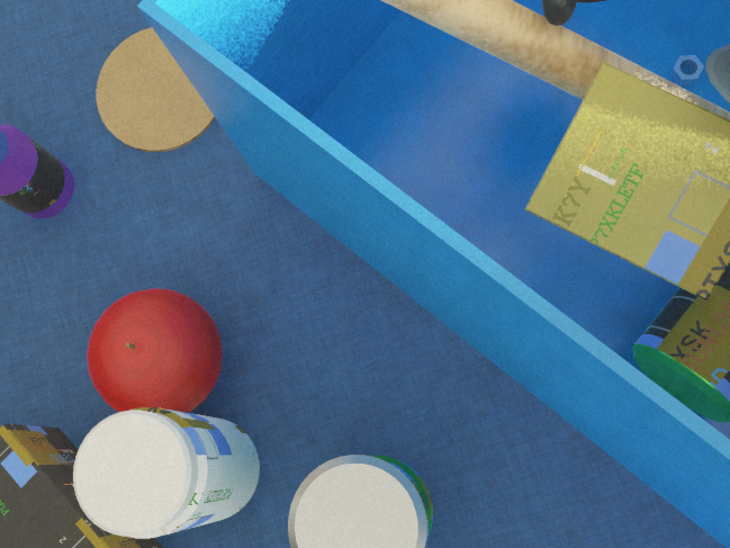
depth of the surface at [579, 337]

roughly 0.314 meters

depth of the bottle at pixel [12, 167]

roughly 0.516 meters

Estimate the distance that separates the surface at [579, 337] and the surface at [484, 373].

roughly 0.222 meters

Let me know the depth of the coaster at pixel [150, 97].

roughly 0.590 meters

Tell me the distance between the camera and the surface at [70, 333].

roughly 0.565 meters

